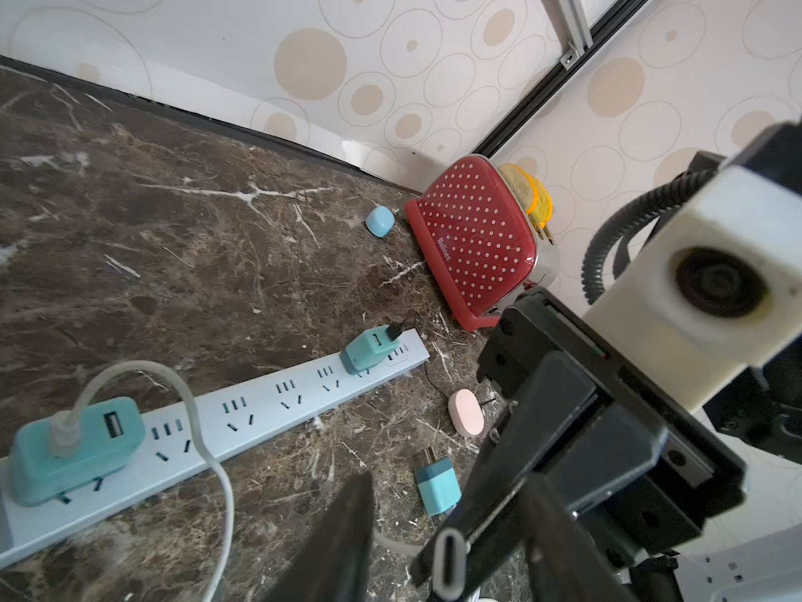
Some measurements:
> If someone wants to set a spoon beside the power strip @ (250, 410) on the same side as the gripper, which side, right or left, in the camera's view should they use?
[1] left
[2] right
[2] right
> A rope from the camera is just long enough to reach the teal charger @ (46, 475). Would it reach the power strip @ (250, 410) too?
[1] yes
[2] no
[2] no
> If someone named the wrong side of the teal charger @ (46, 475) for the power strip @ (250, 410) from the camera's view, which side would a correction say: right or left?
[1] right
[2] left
[1] right
